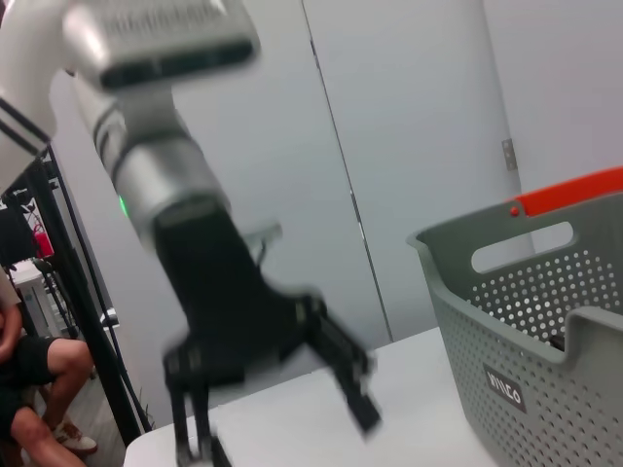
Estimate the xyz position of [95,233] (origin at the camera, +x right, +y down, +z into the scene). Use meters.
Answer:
(-0.322, -0.005, 0.862)

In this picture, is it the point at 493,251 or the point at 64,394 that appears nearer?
the point at 493,251

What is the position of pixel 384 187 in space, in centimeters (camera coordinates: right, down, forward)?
(10.0, -7.5, 88.0)

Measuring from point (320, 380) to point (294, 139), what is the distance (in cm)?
34.4

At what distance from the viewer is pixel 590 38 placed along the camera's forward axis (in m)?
0.645

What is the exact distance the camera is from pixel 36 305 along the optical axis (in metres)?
3.150

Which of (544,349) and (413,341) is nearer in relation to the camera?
(544,349)

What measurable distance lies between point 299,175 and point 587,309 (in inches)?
24.04

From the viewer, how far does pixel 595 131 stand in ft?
2.232

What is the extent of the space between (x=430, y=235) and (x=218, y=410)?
383mm

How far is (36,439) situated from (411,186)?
1.662 m

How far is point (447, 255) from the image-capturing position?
0.582m

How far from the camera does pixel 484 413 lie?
0.498m

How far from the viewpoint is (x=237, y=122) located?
2.782ft

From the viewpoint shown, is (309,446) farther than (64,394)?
No

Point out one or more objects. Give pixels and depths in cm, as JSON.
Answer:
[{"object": "storage bin", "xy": [506, 330], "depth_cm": 38.5}]

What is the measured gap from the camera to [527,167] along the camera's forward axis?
83.6cm

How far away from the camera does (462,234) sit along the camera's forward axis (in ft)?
1.917
